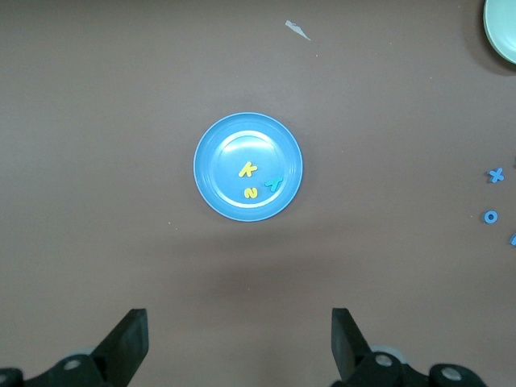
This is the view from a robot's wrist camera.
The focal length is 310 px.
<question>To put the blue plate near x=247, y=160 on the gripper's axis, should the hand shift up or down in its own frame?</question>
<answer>up</answer>
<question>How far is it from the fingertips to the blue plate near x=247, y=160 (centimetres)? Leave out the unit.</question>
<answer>43.6</answer>
